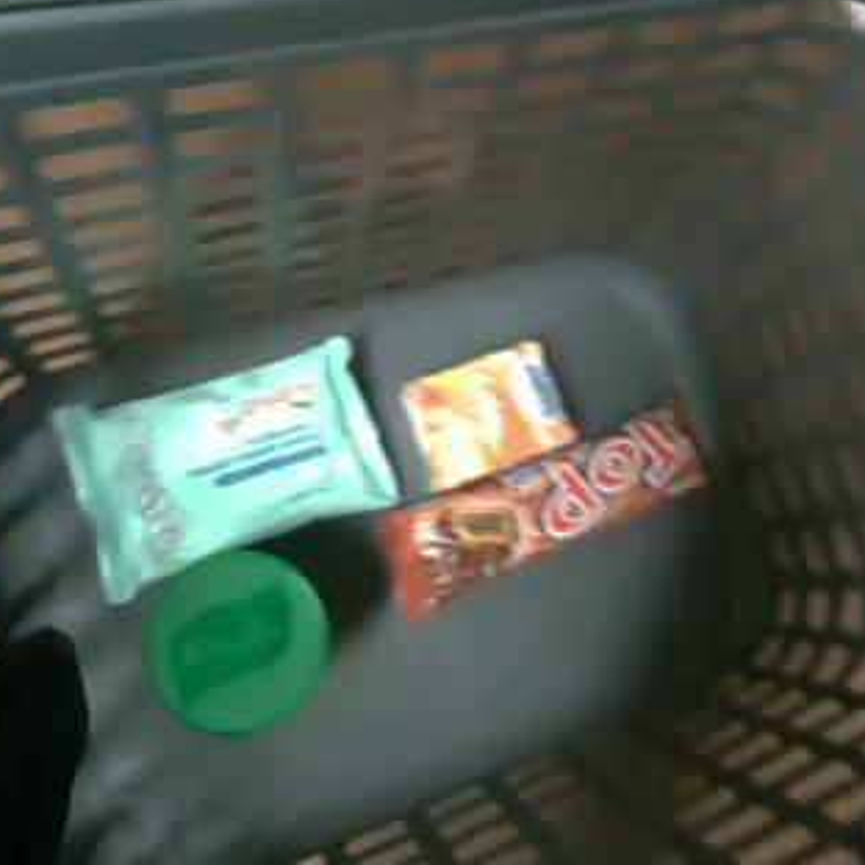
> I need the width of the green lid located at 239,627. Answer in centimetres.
6.3 centimetres.
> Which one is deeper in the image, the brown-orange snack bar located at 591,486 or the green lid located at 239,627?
The brown-orange snack bar.
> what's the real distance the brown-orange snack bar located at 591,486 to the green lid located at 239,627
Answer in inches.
7.4 inches.
